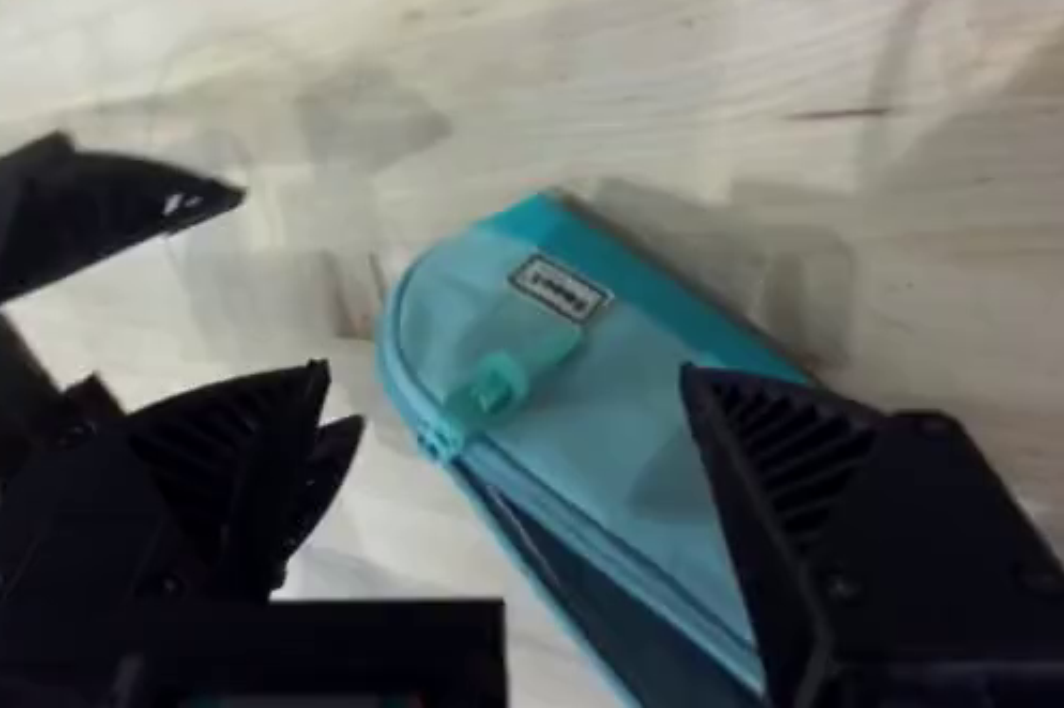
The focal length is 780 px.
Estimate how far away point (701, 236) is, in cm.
28.0
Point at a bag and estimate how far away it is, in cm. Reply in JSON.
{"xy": [540, 334], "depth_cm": 25.1}
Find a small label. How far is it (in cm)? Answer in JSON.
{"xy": [568, 294], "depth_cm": 26.5}
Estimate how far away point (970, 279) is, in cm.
23.5
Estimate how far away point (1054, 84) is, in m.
0.211
